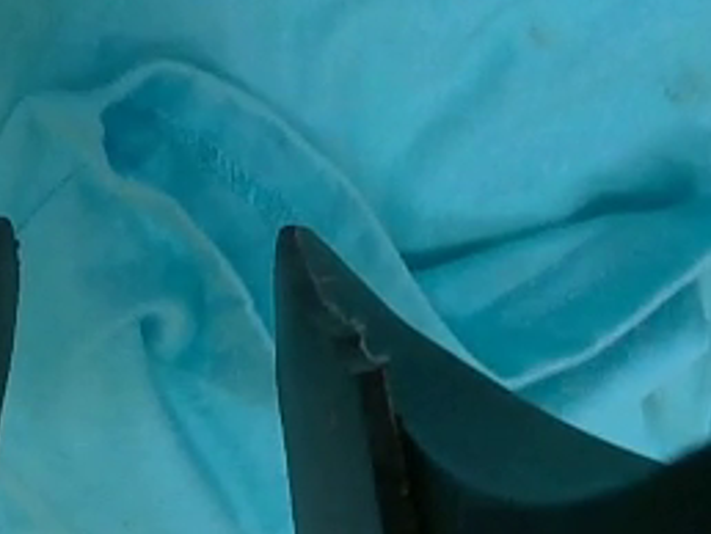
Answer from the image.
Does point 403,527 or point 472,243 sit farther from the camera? Point 472,243
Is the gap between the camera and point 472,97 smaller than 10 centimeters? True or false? False
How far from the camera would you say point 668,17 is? 21.5 centimeters
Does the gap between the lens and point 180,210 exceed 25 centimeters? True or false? False
